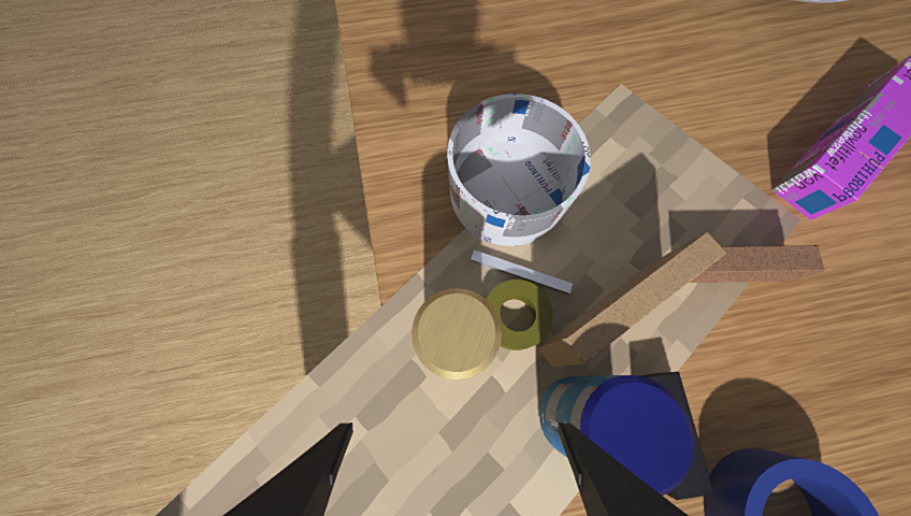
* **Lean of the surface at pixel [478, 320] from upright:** 90 deg
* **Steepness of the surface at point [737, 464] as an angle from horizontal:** 90 deg
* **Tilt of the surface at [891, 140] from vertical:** 90 deg
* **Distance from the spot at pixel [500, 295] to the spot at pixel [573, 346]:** 9.7 cm
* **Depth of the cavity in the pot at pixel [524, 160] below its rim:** 6.5 cm
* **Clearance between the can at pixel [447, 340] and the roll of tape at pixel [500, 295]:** 0.5 cm
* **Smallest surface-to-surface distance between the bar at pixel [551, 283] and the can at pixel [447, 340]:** 5.5 cm
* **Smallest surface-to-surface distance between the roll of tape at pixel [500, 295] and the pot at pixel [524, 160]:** 3.7 cm
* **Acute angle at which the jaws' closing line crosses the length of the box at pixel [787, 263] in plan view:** 1 deg
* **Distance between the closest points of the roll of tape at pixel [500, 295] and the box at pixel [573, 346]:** 0.4 cm
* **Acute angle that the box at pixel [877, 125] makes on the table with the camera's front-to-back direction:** 45 deg
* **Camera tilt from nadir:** 17 deg
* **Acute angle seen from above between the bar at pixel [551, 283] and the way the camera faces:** 72 deg
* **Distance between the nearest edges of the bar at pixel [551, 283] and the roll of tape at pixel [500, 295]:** 0.5 cm
